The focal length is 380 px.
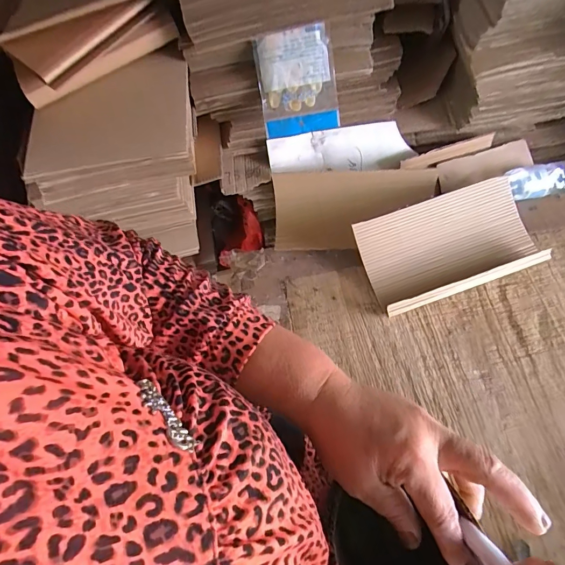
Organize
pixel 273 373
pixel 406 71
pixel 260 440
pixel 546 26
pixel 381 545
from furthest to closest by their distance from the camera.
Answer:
1. pixel 406 71
2. pixel 546 26
3. pixel 381 545
4. pixel 273 373
5. pixel 260 440

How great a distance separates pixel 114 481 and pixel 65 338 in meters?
0.070

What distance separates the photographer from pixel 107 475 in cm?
14.4

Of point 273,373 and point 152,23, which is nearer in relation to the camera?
point 273,373

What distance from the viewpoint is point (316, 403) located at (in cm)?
27.4

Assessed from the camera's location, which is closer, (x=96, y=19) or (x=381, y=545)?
(x=381, y=545)

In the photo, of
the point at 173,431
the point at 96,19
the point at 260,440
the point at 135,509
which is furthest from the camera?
the point at 96,19

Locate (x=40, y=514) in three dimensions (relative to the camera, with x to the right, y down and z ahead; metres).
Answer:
(-0.078, 0.075, 0.124)

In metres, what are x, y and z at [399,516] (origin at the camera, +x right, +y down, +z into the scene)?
(0.078, 0.157, 0.258)

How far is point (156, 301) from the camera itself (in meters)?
0.307

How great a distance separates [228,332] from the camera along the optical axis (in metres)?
0.302

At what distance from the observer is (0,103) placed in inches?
25.40

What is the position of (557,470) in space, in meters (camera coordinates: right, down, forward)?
(0.429, 0.293, 0.601)

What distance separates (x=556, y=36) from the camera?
0.604 metres

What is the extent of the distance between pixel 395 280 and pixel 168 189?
1.532 ft

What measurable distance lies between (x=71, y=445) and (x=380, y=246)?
67.3 centimetres

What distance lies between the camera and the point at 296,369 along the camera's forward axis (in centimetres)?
28.2

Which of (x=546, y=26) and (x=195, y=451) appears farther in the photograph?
(x=546, y=26)

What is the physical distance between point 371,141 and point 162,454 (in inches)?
29.32

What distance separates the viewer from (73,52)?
0.567 metres

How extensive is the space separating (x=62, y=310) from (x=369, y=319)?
605mm

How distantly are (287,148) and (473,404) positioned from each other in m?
0.589

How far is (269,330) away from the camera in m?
0.306
